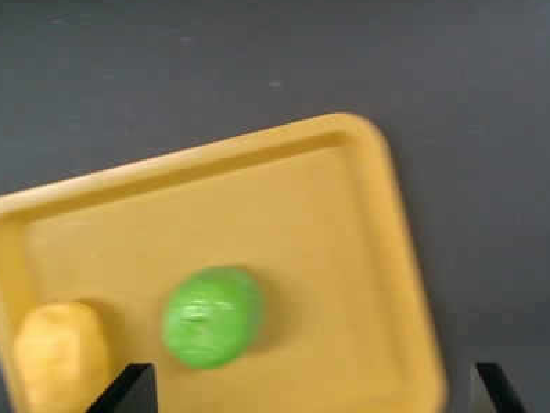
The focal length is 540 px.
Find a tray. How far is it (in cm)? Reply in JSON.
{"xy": [294, 204], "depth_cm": 44.1}
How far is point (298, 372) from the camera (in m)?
0.446
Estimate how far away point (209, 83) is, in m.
0.436
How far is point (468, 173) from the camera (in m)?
0.447
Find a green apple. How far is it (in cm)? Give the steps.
Location: (214, 319)
Edge pixels: (180, 284), (244, 348)
Span in pixels = sqrt((244 - 180)^2 + (348 - 284)^2) = 91 px
True span ≈ 6.5 cm
Distance from the camera = focal length * true span / span in pixels = 540 * 6.5 / 91 = 38.6 cm
